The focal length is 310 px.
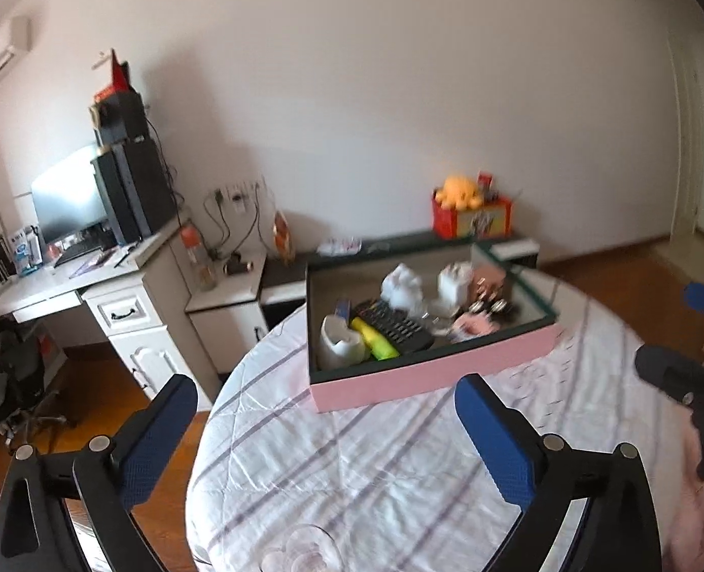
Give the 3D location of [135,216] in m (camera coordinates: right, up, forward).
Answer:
(-0.768, 0.254, 0.906)

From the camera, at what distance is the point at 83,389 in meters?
1.265

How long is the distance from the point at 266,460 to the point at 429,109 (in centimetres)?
139.7

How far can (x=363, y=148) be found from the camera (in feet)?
4.086

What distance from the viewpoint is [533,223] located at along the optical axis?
5.056 ft

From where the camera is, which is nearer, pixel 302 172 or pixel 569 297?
pixel 569 297

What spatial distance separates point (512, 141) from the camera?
130.0 centimetres

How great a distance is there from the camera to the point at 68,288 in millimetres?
767

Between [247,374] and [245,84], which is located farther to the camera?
[245,84]

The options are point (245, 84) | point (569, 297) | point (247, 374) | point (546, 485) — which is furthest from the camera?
point (245, 84)

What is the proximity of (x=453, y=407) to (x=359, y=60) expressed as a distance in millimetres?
1310

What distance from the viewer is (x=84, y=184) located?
939 mm

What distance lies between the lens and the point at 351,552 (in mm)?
174

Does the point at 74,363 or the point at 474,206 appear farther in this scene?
the point at 74,363

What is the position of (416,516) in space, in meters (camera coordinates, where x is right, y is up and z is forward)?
(0.056, -0.182, 0.196)

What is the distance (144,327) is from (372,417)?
3.098 ft

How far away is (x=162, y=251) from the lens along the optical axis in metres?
0.955

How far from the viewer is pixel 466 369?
0.995 feet

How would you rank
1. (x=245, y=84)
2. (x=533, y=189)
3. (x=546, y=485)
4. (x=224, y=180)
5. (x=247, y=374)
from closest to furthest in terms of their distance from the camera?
(x=546, y=485)
(x=247, y=374)
(x=245, y=84)
(x=224, y=180)
(x=533, y=189)

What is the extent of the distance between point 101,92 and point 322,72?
0.895 metres

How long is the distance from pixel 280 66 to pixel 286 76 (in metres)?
0.056

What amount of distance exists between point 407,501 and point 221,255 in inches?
53.05

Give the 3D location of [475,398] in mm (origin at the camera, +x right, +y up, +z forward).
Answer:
(43, -38, 98)
